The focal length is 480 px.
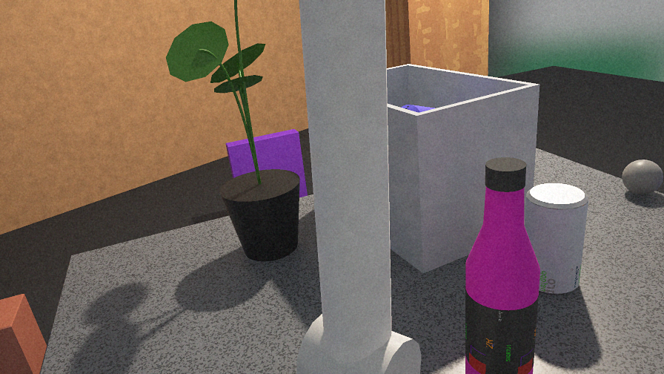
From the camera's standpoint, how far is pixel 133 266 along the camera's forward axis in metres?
0.754

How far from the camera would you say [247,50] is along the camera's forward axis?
0.746 m

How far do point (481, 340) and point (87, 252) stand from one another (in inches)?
26.58

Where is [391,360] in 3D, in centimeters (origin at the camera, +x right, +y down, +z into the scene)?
(3.6, 10.5, 29.2)

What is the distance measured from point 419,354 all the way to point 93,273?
23.78 inches

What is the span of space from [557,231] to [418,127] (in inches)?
7.74

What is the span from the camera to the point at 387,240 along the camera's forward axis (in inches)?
11.18

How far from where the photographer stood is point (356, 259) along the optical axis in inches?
10.83

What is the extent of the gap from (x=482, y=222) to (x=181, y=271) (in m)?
0.449

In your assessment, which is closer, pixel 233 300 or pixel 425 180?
pixel 425 180

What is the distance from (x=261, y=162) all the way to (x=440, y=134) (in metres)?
2.180

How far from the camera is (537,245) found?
1.848 ft

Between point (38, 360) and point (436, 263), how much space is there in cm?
194.4

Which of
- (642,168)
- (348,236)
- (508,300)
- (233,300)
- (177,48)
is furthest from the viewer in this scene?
(642,168)

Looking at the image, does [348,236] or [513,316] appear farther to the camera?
[513,316]

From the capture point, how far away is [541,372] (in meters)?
0.475

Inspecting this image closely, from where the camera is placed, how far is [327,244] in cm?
27.9

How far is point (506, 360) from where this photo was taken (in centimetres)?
41.1

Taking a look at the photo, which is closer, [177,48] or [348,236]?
[348,236]

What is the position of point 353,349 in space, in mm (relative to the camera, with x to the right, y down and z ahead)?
(13, 100, 295)

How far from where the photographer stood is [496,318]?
0.397 metres

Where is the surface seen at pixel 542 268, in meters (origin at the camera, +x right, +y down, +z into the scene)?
(0.250, 0.096, 0.569)

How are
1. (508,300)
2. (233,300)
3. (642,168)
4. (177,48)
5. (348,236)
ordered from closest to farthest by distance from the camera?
(348,236) < (508,300) < (177,48) < (233,300) < (642,168)
